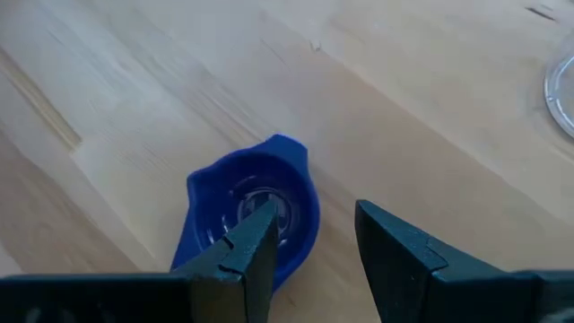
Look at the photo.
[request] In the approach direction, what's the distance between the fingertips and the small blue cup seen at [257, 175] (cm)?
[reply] 2.4
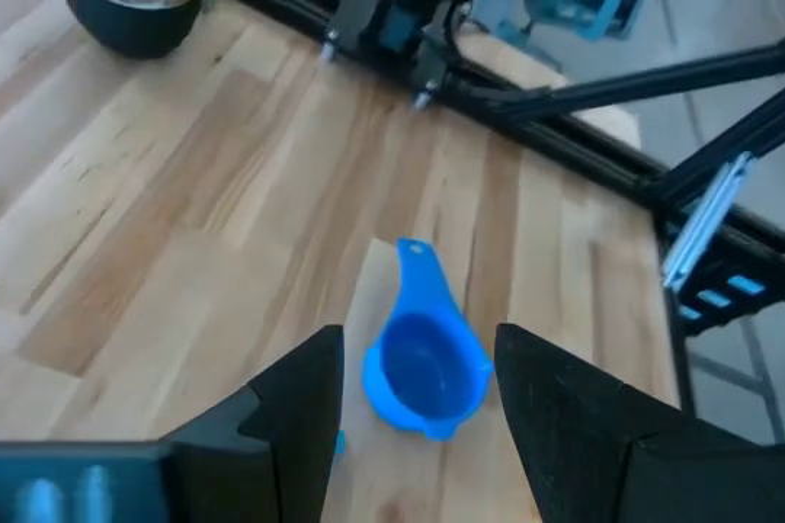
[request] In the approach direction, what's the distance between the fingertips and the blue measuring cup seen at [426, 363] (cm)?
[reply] 18.9
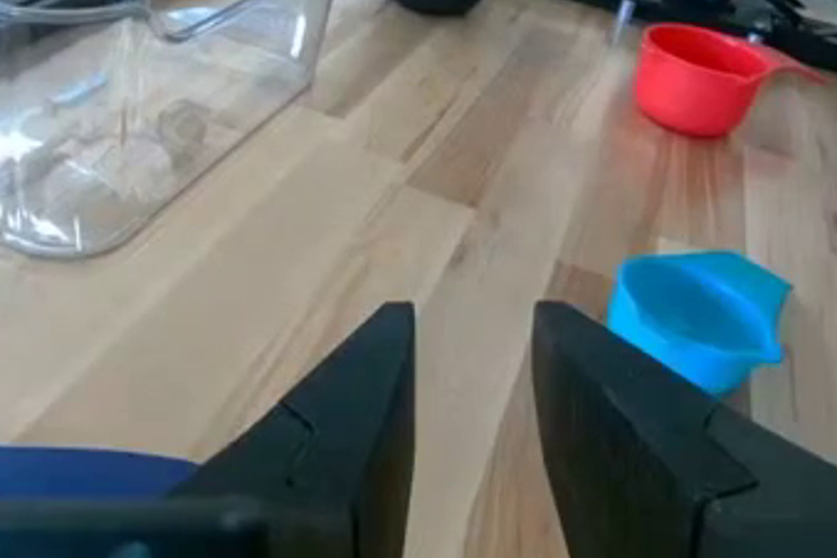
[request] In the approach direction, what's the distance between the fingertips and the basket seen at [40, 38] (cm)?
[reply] 16.1
